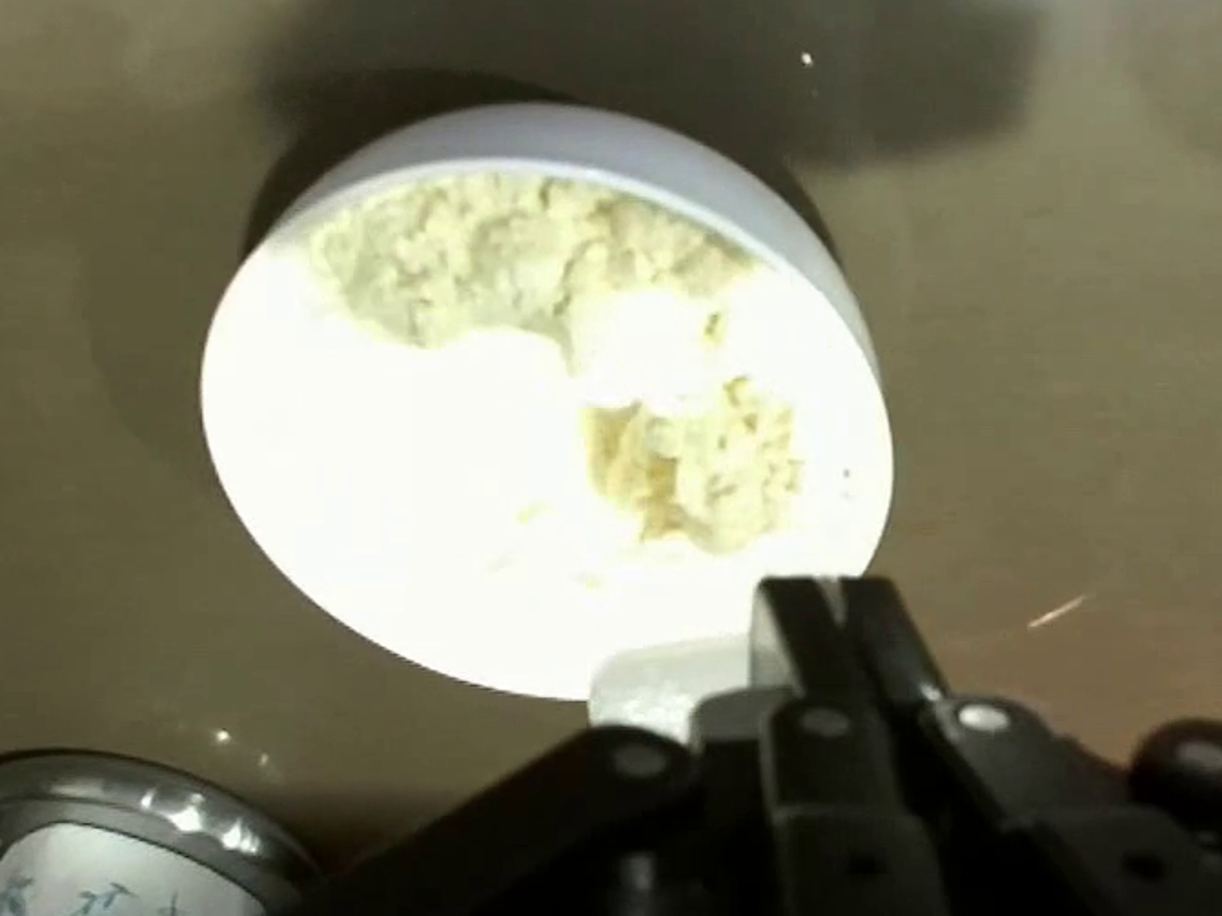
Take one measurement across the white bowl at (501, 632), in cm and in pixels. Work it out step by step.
Actual size ≈ 16.1 cm
Opposite edges: (239, 516), (840, 273)
Size in pixels = √((840 - 239)² + (516 - 273)²) = 648 px
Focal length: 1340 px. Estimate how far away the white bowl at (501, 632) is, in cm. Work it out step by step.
Depth = focal length × actual size / size in pixels = 1340 × 16.1 / 648 = 33.3 cm
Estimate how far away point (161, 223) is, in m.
0.366
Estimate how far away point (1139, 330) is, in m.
0.349
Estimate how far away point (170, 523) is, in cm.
44.6
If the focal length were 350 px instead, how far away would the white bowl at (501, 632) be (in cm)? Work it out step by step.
Depth = focal length × actual size / size in pixels = 350 × 16.1 / 648 = 8.7 cm
